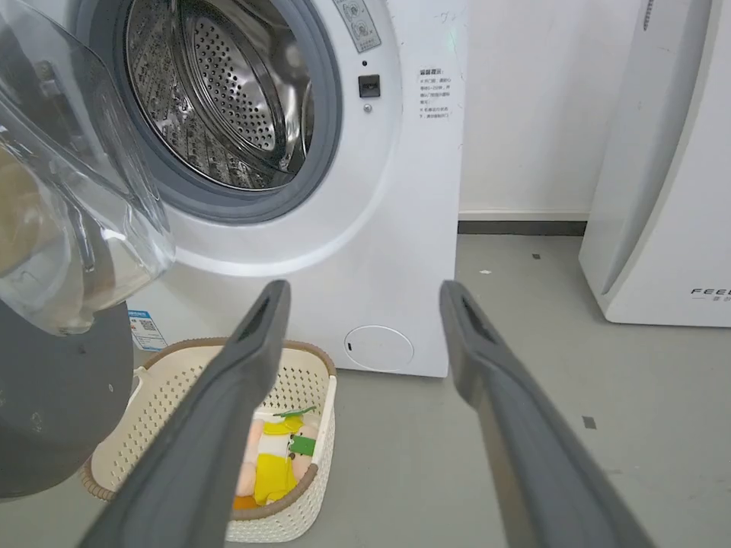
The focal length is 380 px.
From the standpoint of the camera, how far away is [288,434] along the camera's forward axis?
0.491 metres

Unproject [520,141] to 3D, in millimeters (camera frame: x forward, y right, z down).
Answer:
(859, 355, -305)

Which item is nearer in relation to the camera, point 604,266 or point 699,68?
point 699,68

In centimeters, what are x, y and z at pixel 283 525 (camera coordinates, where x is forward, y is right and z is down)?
(41.1, -9.1, 28.0)

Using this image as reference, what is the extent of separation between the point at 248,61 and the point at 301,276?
498 millimetres

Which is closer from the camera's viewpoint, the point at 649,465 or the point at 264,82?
the point at 649,465

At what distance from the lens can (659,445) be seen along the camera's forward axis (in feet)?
1.759

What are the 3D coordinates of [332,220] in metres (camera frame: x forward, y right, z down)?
(0.496, -0.044, -0.072)

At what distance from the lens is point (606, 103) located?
2.566 feet

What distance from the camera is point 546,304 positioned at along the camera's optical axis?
2.602 feet

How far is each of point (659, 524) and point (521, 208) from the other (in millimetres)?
693

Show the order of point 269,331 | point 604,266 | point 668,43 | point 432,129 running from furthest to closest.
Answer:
point 604,266, point 668,43, point 432,129, point 269,331

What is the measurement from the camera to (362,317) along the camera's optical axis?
572 mm

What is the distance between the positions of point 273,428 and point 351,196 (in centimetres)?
32.5

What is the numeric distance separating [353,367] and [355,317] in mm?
123

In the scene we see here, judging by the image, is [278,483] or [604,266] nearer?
[278,483]

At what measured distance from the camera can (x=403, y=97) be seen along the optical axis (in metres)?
0.375

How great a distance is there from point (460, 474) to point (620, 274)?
44.4 centimetres

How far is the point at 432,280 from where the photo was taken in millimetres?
508

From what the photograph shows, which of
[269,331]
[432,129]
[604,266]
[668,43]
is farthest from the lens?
[604,266]

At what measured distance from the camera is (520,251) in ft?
3.124

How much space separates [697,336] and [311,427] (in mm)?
708

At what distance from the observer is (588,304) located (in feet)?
2.562
